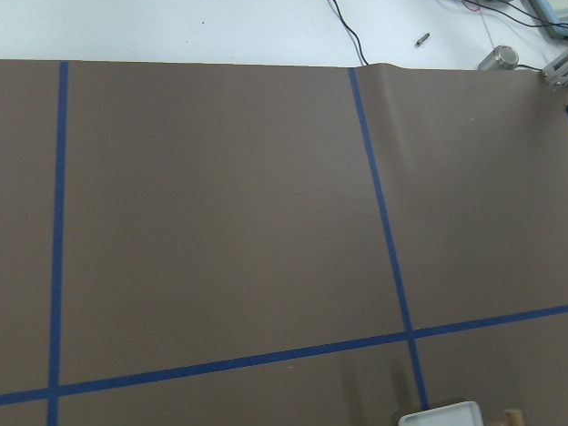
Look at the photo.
Operator: distance camera pixel [244, 119]
A. 57 centimetres
B. 8 centimetres
C. 30 centimetres
D. 16 centimetres
Robot: A. 57 centimetres
Operator: Can you tell if pixel [435, 23] is closer to the camera than pixel [507, 341]?
A. Yes
B. No
Robot: B. No
Operator: Where along the depth axis is pixel [395, 39], counting from the camera?
A. 82 centimetres
B. 122 centimetres
Robot: A. 82 centimetres
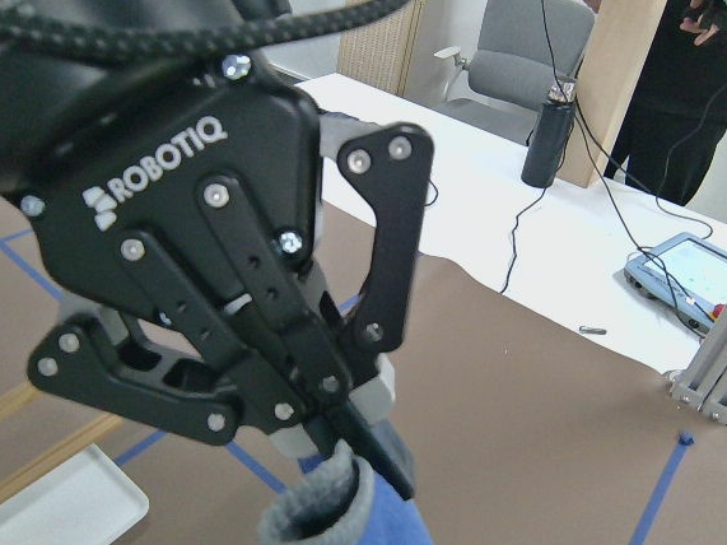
Operator: distance camera pixel [502, 302]
A. 77 centimetres
B. 190 centimetres
C. 121 centimetres
D. 49 centimetres
Robot: A. 77 centimetres
Operator: Can you tell if pixel [530, 175] is closer to the camera than pixel [276, 237]?
A. Yes
B. No
Robot: B. No
Operator: Where along the depth axis is pixel [301, 530], counting from the camera?
A. 3 centimetres
B. 14 centimetres
C. 9 centimetres
D. 5 centimetres
Robot: B. 14 centimetres
